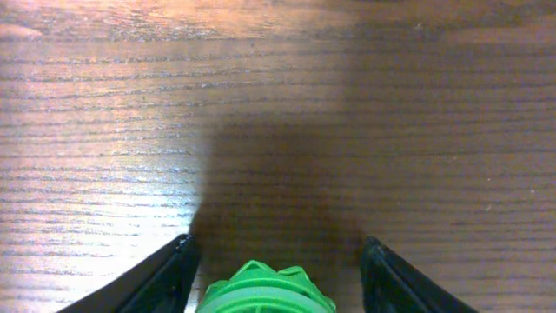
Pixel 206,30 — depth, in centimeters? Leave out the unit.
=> 9.6
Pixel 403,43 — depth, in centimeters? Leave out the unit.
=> 9.5
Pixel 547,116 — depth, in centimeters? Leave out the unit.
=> 9.5
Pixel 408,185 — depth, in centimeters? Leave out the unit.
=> 9.7
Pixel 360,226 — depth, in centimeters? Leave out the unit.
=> 9.8
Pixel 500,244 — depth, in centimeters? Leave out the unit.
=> 9.7
